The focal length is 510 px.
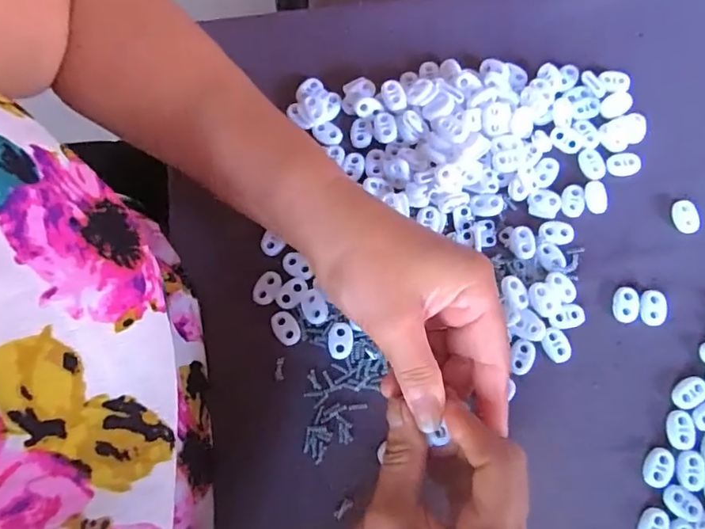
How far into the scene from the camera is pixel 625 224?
33.3 cm

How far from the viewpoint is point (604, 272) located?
32.6cm

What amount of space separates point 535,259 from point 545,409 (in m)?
0.10

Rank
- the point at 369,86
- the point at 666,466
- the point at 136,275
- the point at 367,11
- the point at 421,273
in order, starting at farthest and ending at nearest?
the point at 367,11, the point at 369,86, the point at 666,466, the point at 421,273, the point at 136,275

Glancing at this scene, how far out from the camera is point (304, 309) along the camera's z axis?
12.97 inches

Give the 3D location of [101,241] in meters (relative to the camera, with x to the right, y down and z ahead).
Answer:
(-0.095, -0.009, 0.199)

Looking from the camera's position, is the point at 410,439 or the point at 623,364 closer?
the point at 410,439

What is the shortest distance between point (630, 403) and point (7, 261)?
0.33 metres

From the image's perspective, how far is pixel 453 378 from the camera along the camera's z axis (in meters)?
0.26

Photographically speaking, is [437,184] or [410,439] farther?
[437,184]

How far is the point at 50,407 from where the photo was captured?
18.3cm

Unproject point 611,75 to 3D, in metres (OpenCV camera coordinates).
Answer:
(0.189, -0.138, 0.358)

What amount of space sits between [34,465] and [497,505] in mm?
174

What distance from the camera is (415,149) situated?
34.9cm

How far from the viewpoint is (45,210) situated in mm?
180

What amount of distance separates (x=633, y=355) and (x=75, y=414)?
303mm

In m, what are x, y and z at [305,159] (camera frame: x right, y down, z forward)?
(-0.022, -0.051, 0.246)

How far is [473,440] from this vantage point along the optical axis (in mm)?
226

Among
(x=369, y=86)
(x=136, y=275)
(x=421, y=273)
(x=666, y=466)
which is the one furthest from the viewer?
(x=369, y=86)

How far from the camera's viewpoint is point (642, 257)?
12.84 inches

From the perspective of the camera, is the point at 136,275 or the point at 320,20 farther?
the point at 320,20

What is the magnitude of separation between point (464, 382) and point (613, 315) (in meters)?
0.13
